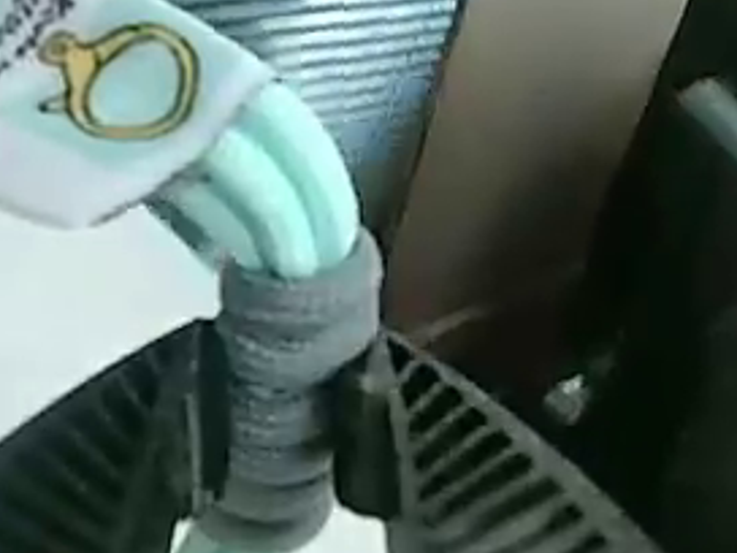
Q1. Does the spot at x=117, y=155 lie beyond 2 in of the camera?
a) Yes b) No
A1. a

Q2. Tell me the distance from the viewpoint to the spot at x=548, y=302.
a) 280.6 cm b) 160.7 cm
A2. b

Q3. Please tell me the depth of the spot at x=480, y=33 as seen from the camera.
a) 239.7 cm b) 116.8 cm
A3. b

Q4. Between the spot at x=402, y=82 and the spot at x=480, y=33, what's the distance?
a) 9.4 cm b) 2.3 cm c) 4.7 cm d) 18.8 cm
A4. a

